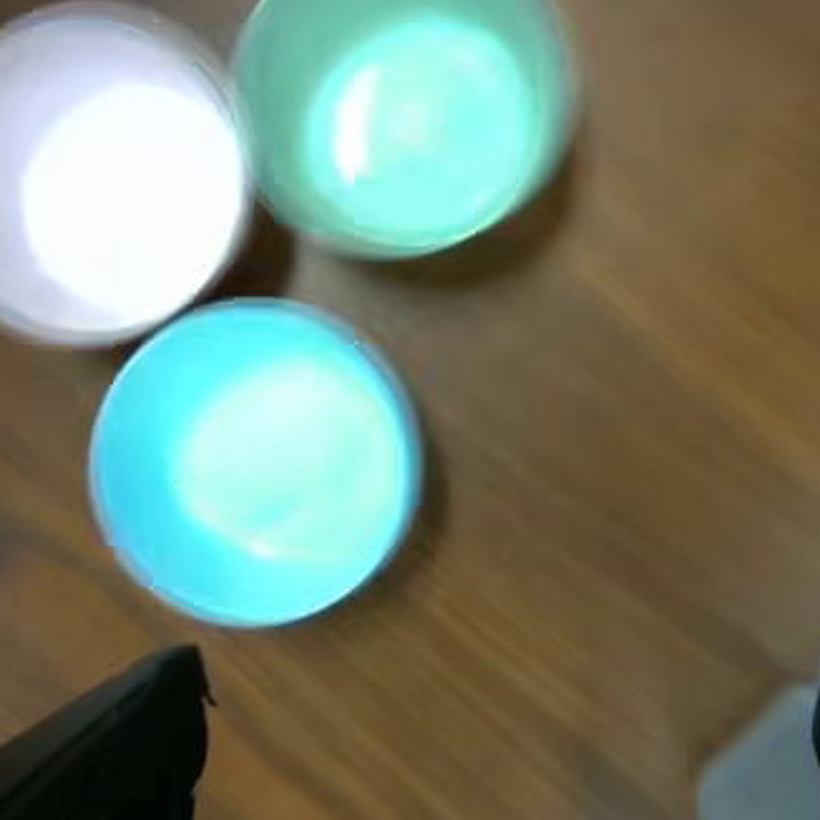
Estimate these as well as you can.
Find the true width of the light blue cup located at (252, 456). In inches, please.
5.2 inches
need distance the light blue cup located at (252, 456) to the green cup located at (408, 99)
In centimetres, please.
16.4 centimetres
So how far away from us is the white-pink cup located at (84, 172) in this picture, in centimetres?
34.0 centimetres
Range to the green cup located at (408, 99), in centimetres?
34.2 centimetres
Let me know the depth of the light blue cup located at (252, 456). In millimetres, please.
345 millimetres
